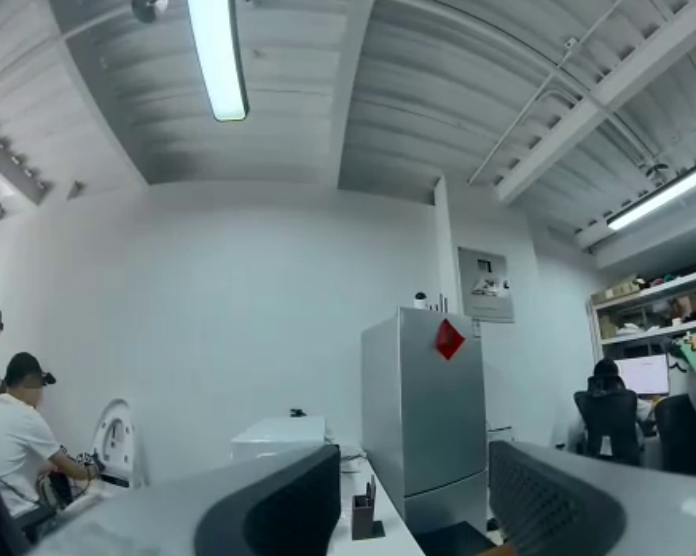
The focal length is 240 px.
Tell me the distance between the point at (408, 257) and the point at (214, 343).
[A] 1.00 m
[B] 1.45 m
[B] 1.45 m
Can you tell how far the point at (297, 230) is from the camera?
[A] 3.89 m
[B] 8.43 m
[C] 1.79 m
[C] 1.79 m
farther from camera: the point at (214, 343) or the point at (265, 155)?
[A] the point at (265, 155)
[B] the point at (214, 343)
[A] the point at (265, 155)
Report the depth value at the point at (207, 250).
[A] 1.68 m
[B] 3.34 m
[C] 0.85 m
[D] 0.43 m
[A] 1.68 m
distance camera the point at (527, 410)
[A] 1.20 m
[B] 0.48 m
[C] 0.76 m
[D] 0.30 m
[A] 1.20 m
